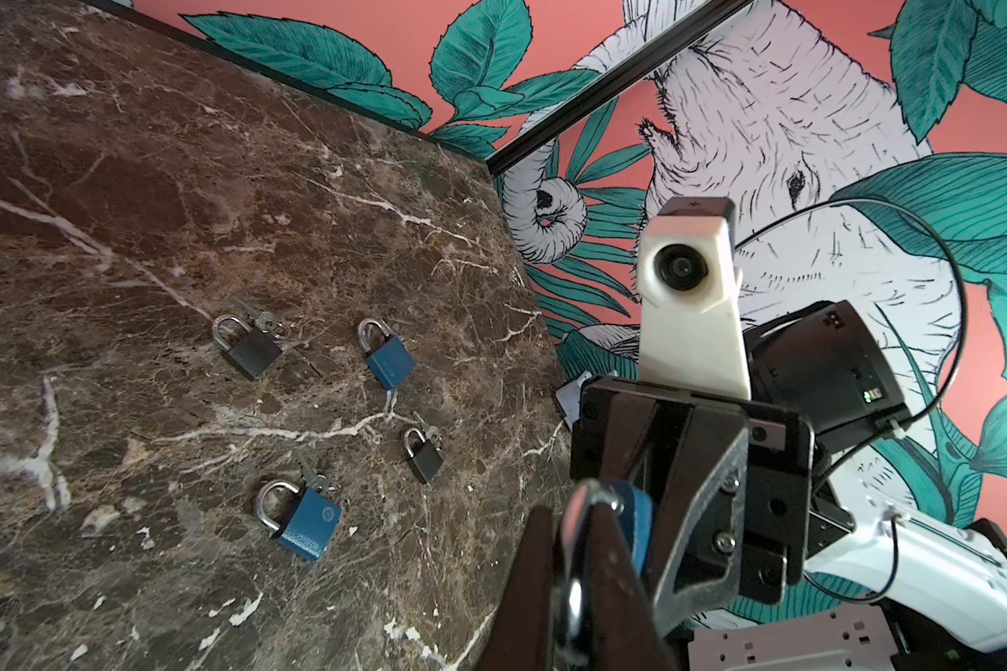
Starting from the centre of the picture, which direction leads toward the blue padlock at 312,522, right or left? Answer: Left
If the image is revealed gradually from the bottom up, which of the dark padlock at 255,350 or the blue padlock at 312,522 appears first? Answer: The blue padlock
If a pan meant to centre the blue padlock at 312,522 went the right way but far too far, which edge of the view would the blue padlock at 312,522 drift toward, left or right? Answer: Right
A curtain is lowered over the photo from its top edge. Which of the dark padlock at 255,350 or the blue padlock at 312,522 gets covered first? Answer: The dark padlock
